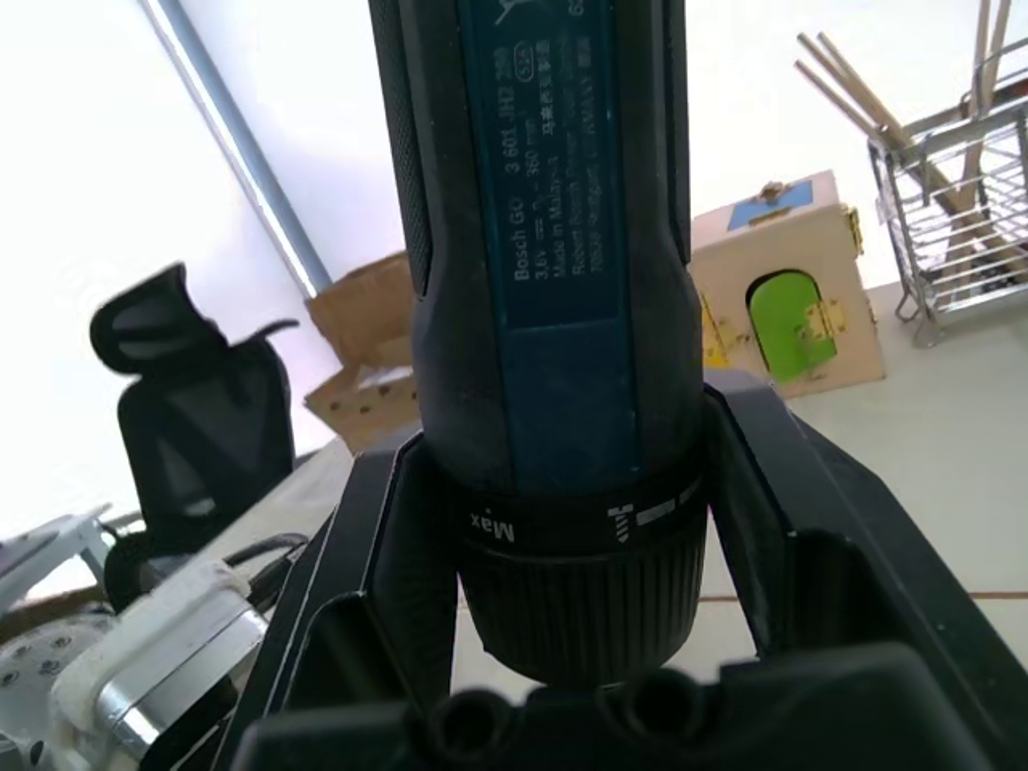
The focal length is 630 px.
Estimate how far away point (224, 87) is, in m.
1.05
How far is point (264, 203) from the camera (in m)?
1.09
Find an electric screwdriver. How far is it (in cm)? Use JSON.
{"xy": [537, 111], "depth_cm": 6.1}
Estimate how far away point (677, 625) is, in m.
0.09
